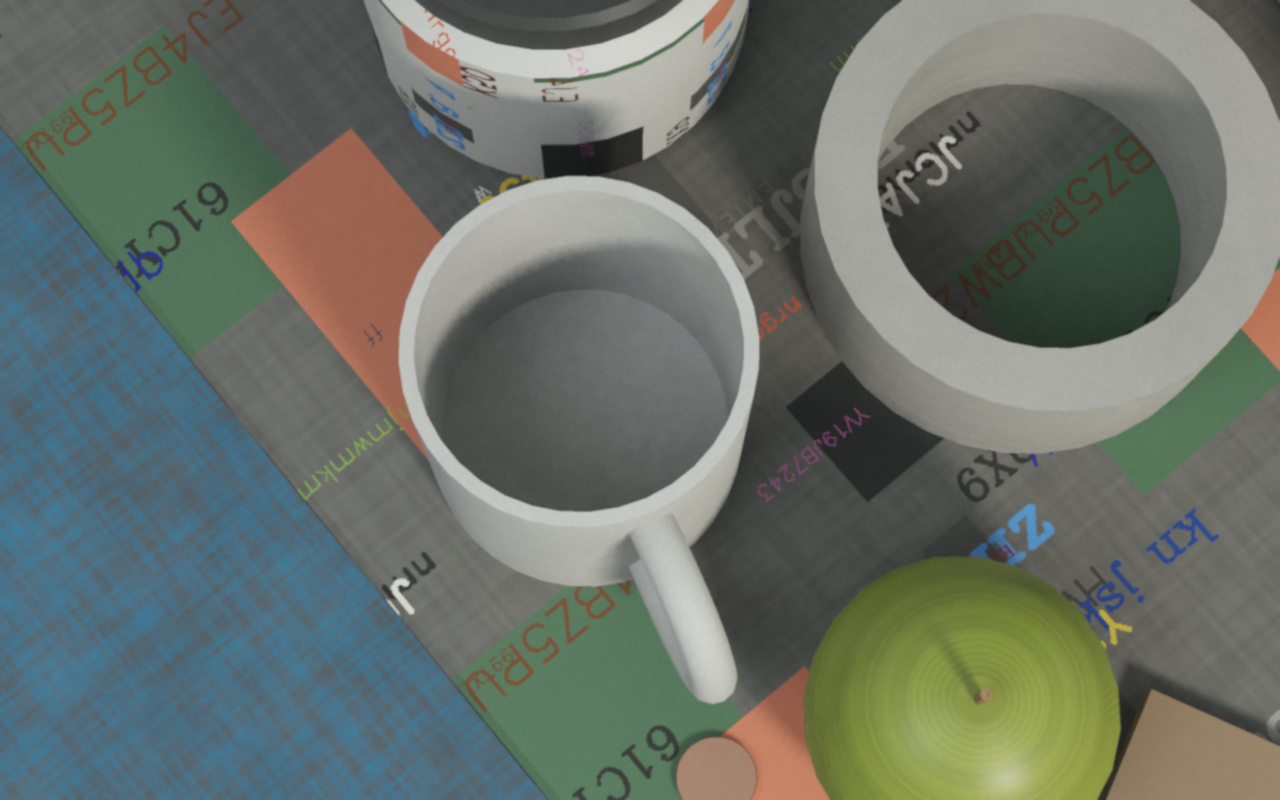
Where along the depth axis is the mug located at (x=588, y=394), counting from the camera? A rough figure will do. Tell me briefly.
0.60 meters, roughly.
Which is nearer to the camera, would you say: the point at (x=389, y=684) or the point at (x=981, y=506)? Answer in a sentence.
It's the point at (x=981, y=506).
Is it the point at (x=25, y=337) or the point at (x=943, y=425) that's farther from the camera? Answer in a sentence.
The farther one is the point at (x=25, y=337).
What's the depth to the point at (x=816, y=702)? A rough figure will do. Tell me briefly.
Somewhere near 0.55 meters.
